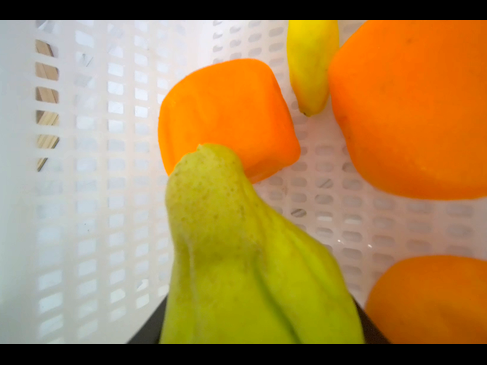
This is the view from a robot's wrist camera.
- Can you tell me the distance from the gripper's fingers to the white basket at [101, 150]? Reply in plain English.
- Measured from the fingertips, the white basket at [101, 150] is 10.1 centimeters away.
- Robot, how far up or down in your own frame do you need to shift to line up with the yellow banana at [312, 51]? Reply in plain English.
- The TCP, moving up or down in the tool frame to center on the yellow banana at [312, 51], needs to go 9.0 centimeters up.
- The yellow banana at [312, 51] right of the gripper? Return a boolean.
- True
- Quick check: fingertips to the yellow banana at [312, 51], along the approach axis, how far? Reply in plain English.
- The approach depth from the fingertips to the yellow banana at [312, 51] is about 4.8 centimeters.
